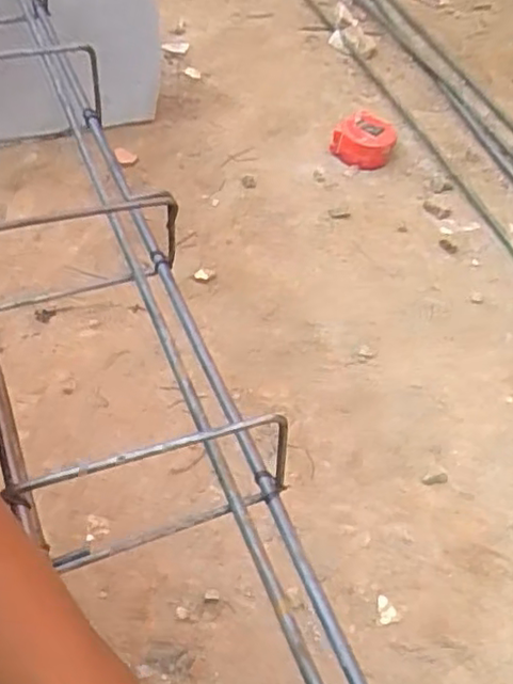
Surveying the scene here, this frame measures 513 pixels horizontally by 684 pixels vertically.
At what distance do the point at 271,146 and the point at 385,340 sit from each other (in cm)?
36.8

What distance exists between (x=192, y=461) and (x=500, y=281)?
1.436 feet

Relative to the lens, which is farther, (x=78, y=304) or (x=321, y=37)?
(x=321, y=37)

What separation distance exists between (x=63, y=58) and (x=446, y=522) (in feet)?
1.664

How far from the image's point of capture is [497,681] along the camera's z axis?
1.723 ft

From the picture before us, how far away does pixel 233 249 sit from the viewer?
82.7cm

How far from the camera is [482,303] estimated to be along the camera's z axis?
31.85 inches

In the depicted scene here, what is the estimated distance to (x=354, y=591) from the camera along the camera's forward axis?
55.8 cm

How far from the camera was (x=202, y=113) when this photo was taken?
1027 mm

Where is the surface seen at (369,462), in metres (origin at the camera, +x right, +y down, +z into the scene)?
(0.106, 0.115, 0.649)

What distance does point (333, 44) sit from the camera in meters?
1.166

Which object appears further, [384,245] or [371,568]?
[384,245]

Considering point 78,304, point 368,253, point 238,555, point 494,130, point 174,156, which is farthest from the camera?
point 494,130

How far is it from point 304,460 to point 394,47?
811 mm

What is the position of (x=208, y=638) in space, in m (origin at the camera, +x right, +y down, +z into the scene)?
(-0.037, 0.234, 0.514)

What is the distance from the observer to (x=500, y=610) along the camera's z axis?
22.24 inches

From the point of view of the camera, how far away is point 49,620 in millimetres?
195

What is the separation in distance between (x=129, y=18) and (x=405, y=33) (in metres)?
0.543

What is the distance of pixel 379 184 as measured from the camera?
92.9 cm

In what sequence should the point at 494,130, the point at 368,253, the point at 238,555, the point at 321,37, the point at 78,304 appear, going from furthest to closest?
the point at 321,37, the point at 494,130, the point at 368,253, the point at 78,304, the point at 238,555

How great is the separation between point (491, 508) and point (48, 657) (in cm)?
52.2

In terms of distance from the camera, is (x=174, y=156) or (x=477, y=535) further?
(x=174, y=156)

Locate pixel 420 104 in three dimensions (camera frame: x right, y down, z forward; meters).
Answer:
(0.238, -0.344, 1.102)
